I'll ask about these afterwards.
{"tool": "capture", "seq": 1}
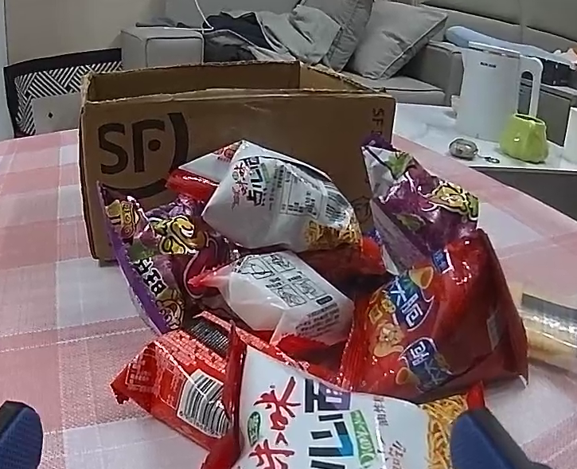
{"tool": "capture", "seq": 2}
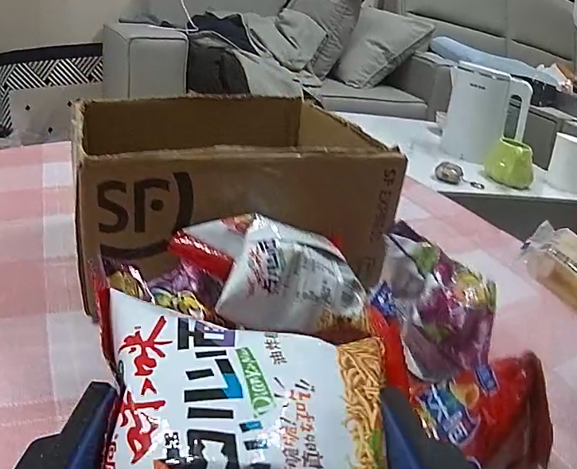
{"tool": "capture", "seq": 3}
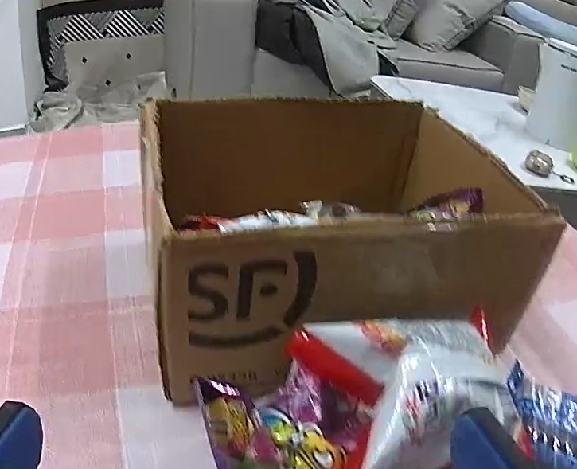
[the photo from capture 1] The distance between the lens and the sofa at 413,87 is 2129 mm.
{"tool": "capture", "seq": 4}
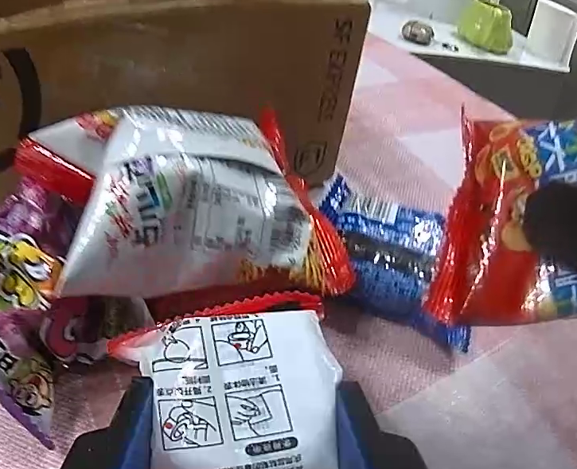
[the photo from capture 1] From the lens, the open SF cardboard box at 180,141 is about 306 mm away.
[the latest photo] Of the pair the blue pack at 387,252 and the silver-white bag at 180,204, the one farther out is the blue pack.
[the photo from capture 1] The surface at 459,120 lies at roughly 1276 mm from the camera.
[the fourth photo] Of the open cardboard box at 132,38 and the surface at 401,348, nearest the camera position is the open cardboard box at 132,38.
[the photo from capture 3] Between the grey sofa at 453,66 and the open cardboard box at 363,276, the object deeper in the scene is the grey sofa.
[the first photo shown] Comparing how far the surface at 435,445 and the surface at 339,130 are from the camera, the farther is the surface at 339,130.
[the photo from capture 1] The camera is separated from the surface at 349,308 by 258 mm.
